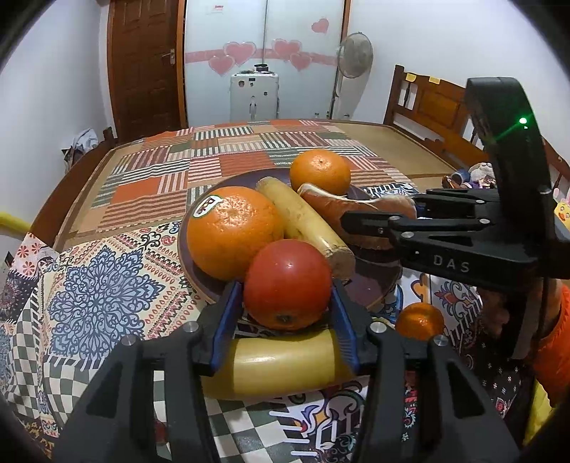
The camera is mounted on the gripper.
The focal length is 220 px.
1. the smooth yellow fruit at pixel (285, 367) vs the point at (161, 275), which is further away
the point at (161, 275)
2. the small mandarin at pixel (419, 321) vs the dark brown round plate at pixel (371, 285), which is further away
the dark brown round plate
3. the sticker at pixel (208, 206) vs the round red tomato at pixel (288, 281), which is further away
the sticker
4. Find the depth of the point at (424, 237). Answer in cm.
9.7 centimeters
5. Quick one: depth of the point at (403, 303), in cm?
15.5 centimeters
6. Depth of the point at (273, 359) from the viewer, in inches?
3.7 inches
